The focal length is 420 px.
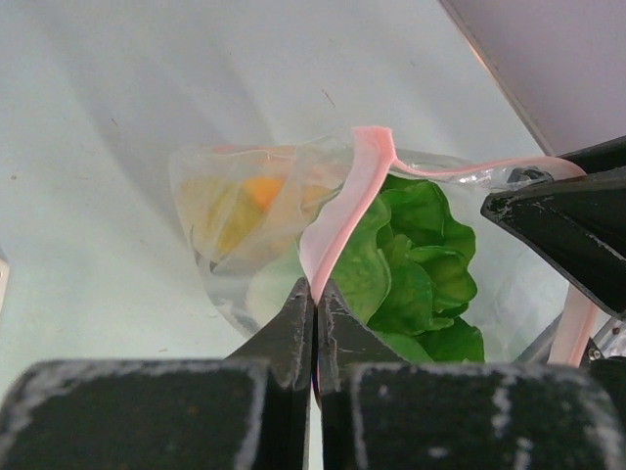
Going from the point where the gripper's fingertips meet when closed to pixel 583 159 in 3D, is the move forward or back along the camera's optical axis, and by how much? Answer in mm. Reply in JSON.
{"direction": "forward", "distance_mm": 54}

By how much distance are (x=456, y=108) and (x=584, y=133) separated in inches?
8.33

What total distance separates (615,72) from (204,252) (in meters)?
0.562

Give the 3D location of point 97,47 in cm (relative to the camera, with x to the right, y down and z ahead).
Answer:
(-22.8, -19.8, 44.7)

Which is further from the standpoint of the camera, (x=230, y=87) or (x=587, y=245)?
(x=230, y=87)

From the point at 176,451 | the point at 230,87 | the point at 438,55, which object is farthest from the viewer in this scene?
the point at 438,55

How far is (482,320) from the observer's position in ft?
1.630

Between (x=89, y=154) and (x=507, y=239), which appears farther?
(x=507, y=239)

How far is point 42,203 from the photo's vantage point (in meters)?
0.397

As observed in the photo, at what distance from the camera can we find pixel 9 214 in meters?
0.387

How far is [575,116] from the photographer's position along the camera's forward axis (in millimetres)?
603

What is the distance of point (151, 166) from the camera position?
0.433 meters

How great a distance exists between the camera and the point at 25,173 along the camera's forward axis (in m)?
0.399

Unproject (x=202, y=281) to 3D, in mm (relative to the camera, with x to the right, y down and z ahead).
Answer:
(-107, 45, 410)

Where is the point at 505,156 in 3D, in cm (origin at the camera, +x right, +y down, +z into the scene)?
(26.1, -10.7, 56.5)

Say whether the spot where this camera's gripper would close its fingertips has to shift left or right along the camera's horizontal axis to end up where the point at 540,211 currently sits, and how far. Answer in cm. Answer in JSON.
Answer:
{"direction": "right", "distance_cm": 10.4}

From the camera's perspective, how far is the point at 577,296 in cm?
19.7

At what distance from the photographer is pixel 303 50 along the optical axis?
0.518 meters

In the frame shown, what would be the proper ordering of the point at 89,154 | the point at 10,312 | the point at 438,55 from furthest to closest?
the point at 438,55 → the point at 89,154 → the point at 10,312

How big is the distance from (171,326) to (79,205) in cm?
14.6

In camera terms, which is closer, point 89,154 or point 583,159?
point 583,159

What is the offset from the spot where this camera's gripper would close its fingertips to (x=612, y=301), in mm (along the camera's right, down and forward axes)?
(130, 10, 31)

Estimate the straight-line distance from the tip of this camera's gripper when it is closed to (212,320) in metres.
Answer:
0.290

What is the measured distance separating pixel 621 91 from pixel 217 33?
1.713 feet

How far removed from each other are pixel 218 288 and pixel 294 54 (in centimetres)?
30.2

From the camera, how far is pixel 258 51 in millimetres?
500

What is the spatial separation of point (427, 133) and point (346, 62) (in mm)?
138
